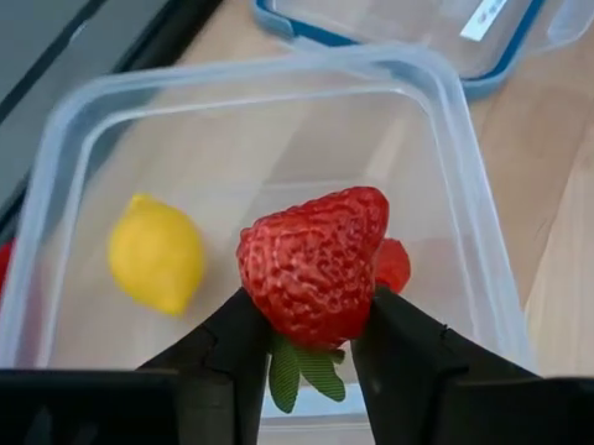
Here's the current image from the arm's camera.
| the yellow lemon at <159, 252> width | 4.3 centimeters |
| depth at the yellow lemon at <159, 252> | 16.8 centimeters |
| depth of the red toy strawberry at <316, 262> | 7.3 centimeters |
